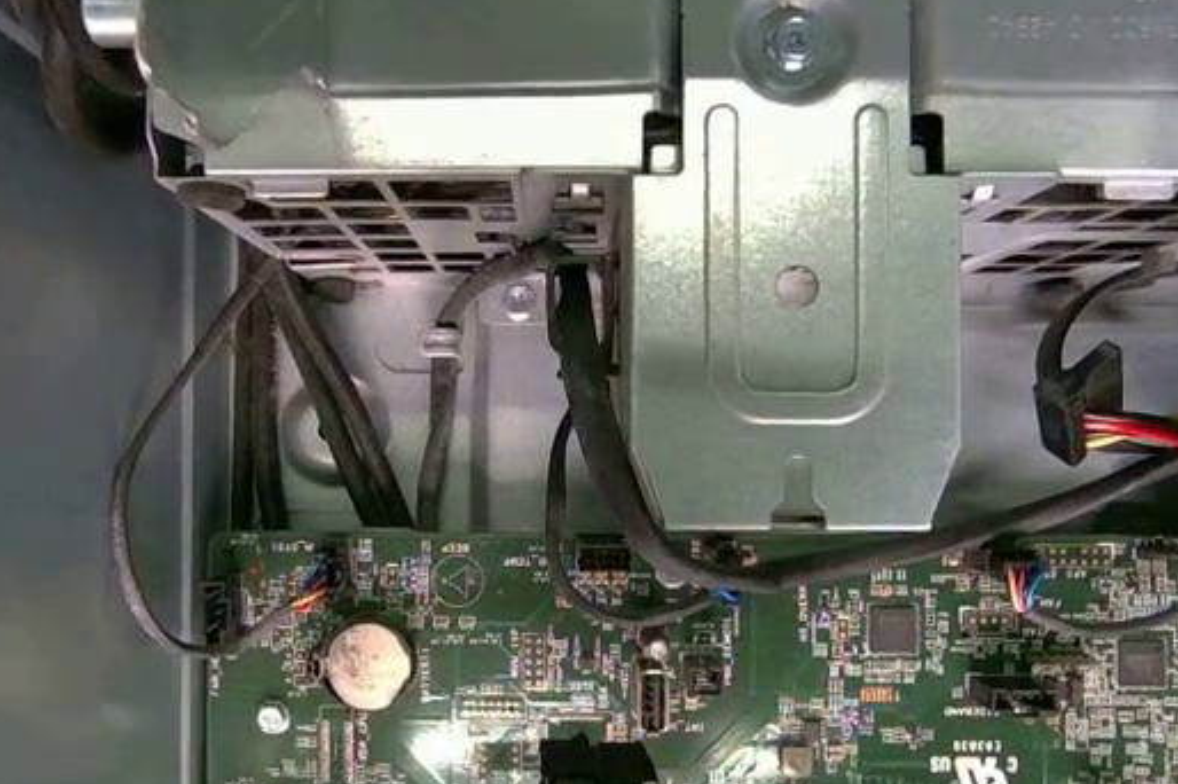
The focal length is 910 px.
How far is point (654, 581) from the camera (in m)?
0.213
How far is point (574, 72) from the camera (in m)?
0.134
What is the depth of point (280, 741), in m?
0.215
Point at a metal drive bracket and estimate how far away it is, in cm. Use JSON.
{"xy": [789, 262], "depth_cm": 13.2}
